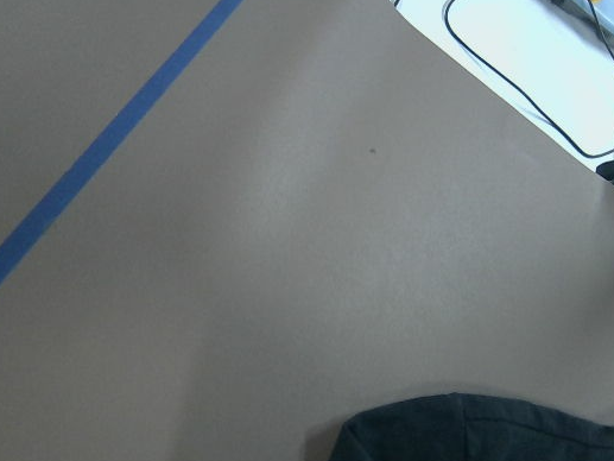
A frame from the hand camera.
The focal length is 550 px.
The surface at (441, 289) is at a depth of three hundred twenty-six millimetres.
The distance between the camera and the surface at (153, 381) comes out to two hundred forty-four millimetres.
The segment joining the surface at (383, 258) and the surface at (301, 30) has a length of one hundred fifty-three millimetres.
From the viewpoint of this photo, the surface at (317, 117) is three hundred thirty-one millimetres away.
In the real scene, the surface at (185, 65) and the surface at (153, 381) are separated by one hundred sixty-eight millimetres, point to point.
